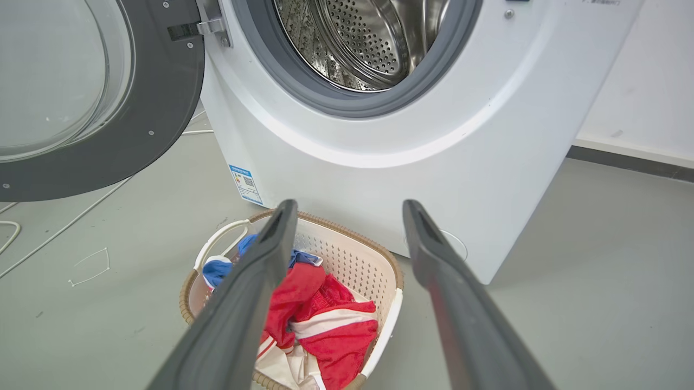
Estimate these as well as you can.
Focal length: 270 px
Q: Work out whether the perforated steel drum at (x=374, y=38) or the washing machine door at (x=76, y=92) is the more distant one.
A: I'd go with the perforated steel drum.
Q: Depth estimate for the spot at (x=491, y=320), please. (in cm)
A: The spot at (x=491, y=320) sits about 6 cm away.
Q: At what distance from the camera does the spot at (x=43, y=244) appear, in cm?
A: Around 68 cm.
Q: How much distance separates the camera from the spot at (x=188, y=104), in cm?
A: Depth: 44 cm.
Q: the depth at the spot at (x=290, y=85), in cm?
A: I'd say 44 cm.
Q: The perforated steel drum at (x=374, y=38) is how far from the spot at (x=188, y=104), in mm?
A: My estimate is 480 mm.
